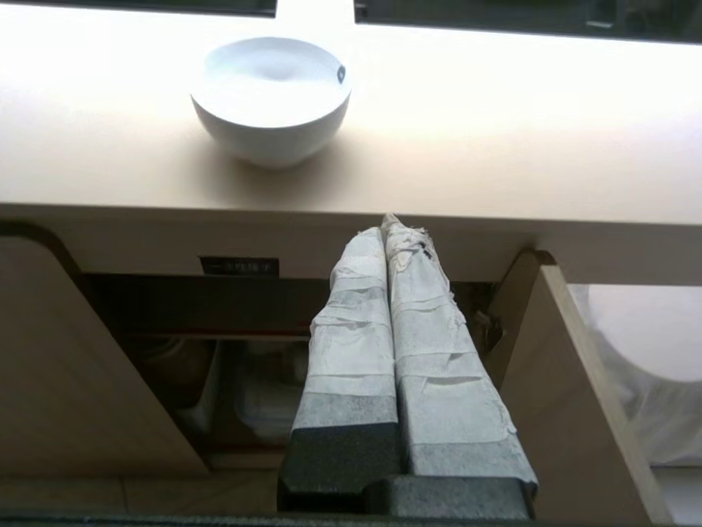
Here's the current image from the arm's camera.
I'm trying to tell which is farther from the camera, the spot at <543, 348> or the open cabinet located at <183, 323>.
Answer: the open cabinet located at <183, 323>
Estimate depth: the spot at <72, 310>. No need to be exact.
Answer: about 47 centimeters
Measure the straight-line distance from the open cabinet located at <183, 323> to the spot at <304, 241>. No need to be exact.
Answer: about 48 centimeters
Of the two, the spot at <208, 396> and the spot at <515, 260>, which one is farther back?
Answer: the spot at <208, 396>
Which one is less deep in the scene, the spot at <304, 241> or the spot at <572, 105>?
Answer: the spot at <304, 241>
